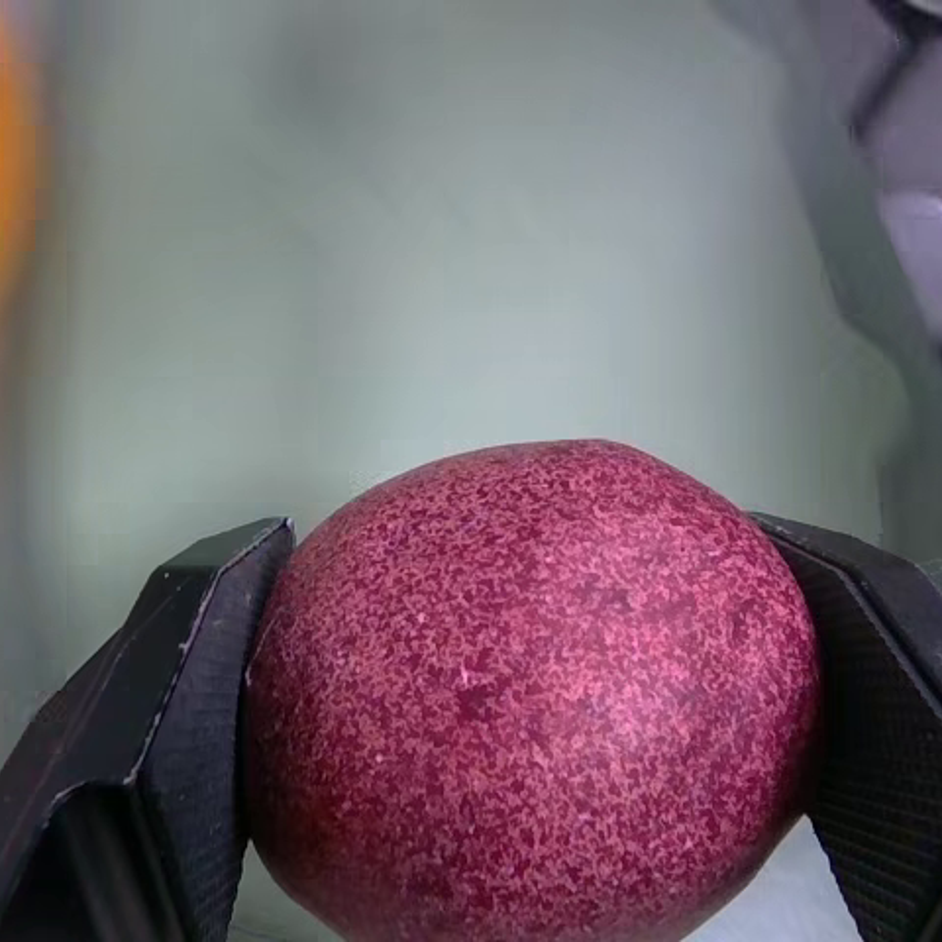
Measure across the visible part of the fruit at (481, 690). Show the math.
Actual span ≈ 5.4 cm
Opposite edges: (246, 690), (819, 690)
Span in pixels = 819 − 246 = 573 px
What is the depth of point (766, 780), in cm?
6.6
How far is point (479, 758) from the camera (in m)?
0.061
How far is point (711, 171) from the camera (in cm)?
16.2
